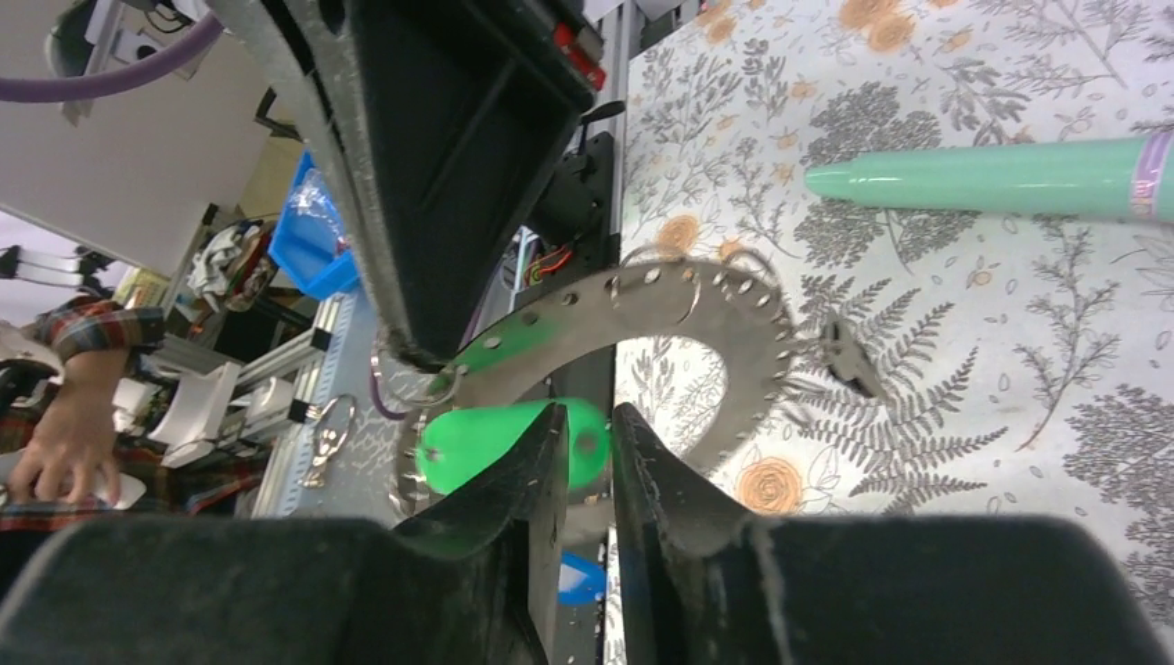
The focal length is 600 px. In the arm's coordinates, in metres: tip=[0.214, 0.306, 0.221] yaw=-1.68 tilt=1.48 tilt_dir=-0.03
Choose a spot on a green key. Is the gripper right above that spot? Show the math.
Green key: at (476, 446)
Going straight down, the gripper lands at: (873, 563)
Gap right in the image ≈ -0.025 m
Gap up in the image ≈ -0.008 m (as if seen from straight overhead; perspective puts the point's pixel above the landing spot)
Image right, in the arm's axes = (cos(yaw), sin(yaw)) = (cos(-1.68), sin(-1.68)) = (-0.109, -0.994)
Image up, in the arm's axes = (-sin(yaw), cos(yaw)) = (0.994, -0.109)
Move = gap right × image right + gap up × image up = -0.025 × (-0.109, -0.994) + (-0.008) × (0.994, -0.109) = (-0.005, 0.026) m
Goal = tip + move = (0.214, 0.306) + (-0.005, 0.026) = (0.209, 0.332) m
Distance to move = √((-0.005)² + 0.026²) = 0.026 m
Lined up (within 0.02 m)? 0.026 ≥ 0.02, so no
